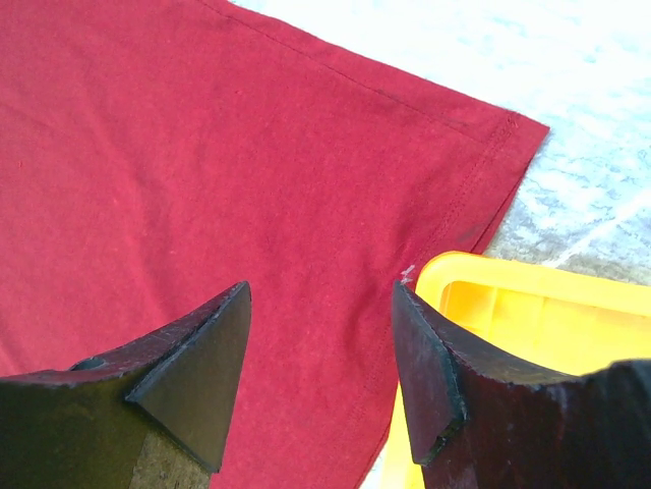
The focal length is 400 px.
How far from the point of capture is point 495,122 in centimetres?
22.7

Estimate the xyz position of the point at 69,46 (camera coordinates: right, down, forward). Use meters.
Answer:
(-0.190, -0.141, 0.285)

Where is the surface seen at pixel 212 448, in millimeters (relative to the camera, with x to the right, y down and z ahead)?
(-32, 54, 103)

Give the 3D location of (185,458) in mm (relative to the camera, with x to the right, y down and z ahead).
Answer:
(-32, 46, 85)

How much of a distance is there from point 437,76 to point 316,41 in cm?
7.7

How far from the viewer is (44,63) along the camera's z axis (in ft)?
0.956

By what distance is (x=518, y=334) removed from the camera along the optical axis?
23.6cm

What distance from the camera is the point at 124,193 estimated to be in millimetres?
287

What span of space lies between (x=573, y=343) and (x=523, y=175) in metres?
0.101

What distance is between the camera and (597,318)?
8.83 inches

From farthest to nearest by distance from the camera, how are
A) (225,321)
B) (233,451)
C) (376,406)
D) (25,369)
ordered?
(25,369)
(233,451)
(376,406)
(225,321)

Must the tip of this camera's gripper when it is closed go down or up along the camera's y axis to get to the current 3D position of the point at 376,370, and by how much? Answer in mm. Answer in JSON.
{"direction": "down", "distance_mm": 64}

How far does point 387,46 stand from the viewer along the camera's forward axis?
23.6 cm

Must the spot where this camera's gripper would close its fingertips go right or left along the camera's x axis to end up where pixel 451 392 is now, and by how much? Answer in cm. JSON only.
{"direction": "right", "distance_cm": 2.6}

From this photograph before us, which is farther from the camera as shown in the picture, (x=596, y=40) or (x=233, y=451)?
(x=233, y=451)

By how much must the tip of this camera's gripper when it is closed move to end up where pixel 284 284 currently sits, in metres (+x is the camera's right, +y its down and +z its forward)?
(-0.028, 0.010, 0.117)

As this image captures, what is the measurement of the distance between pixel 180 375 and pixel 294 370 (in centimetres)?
19.8

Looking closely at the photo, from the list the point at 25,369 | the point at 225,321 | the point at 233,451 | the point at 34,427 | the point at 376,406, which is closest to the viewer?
the point at 34,427

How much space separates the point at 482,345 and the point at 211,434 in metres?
0.071

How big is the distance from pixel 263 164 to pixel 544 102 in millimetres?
170

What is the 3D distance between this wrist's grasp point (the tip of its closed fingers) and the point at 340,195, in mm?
114

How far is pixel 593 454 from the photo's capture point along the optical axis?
0.038m

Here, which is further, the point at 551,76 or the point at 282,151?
the point at 282,151

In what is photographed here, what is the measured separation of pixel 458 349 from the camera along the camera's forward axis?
84mm

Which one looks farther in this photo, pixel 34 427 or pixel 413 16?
pixel 413 16

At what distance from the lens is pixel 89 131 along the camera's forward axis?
289mm

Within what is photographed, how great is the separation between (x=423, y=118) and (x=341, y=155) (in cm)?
5.4
